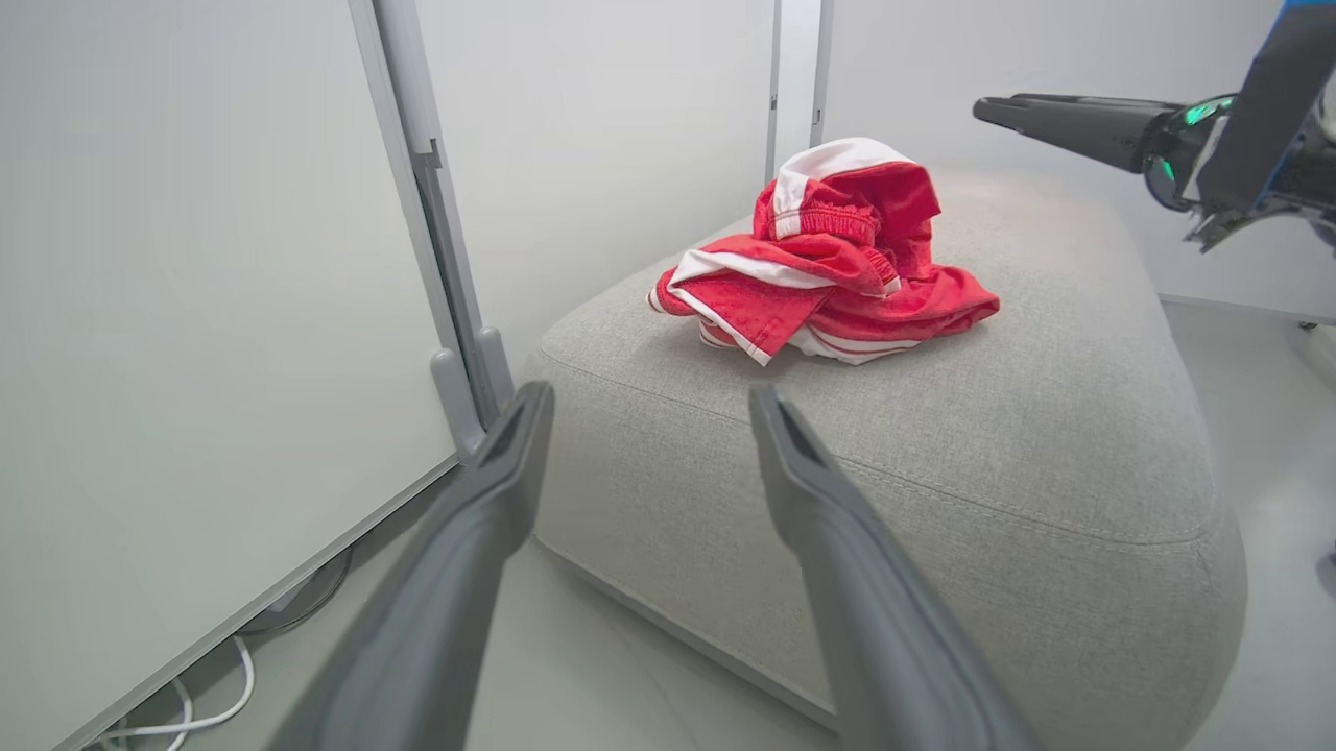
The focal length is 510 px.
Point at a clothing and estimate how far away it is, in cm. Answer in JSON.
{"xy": [828, 285], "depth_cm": 34.7}
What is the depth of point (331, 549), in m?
0.62
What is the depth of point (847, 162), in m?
0.37
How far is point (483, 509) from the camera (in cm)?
7.6
